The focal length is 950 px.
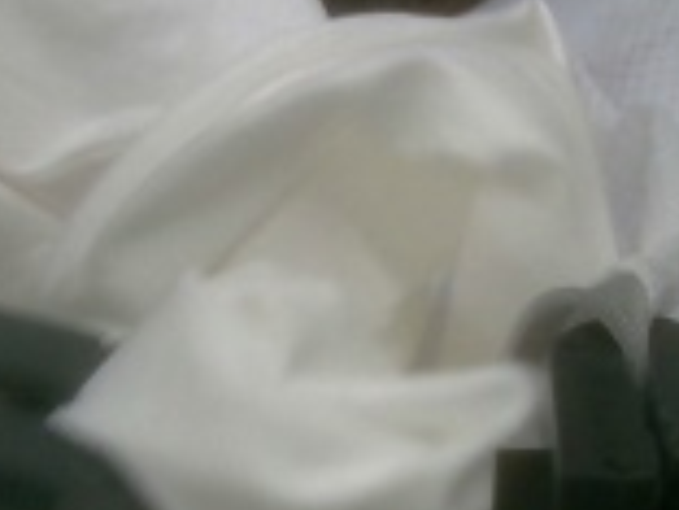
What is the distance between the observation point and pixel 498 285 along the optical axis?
0.150 meters

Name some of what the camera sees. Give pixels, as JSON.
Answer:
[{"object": "T-shirt", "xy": [341, 311]}]

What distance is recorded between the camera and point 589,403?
0.090 metres

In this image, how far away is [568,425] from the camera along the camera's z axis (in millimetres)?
86

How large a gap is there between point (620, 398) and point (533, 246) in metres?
0.059

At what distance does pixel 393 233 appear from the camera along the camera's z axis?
0.543 ft

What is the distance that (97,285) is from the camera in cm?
17.0

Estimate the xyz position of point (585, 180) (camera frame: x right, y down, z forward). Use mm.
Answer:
(39, -12, 149)

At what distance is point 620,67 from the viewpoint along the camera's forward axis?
32.4cm

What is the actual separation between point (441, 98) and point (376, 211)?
0.023 meters

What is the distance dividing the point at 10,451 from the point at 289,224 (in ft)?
0.214

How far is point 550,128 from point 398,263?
3.5 cm

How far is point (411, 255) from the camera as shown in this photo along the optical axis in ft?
0.541

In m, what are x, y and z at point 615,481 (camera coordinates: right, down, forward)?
(0.023, 0.019, 0.076)

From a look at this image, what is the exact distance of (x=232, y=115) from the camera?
0.157m
